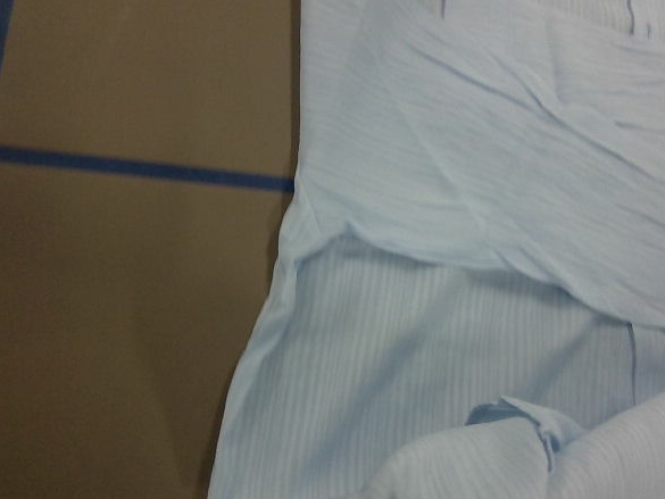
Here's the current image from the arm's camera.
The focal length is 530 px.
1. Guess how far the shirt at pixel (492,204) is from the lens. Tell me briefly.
Estimated at 35.3 centimetres.
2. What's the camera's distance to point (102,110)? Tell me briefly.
Close to 32.8 centimetres.
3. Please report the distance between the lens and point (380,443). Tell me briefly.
Looks like 31.3 centimetres.
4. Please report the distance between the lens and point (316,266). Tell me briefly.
The depth is 32.9 centimetres.
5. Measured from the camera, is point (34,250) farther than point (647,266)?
No.
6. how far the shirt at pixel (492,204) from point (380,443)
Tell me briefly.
Around 17.1 centimetres, point to point.
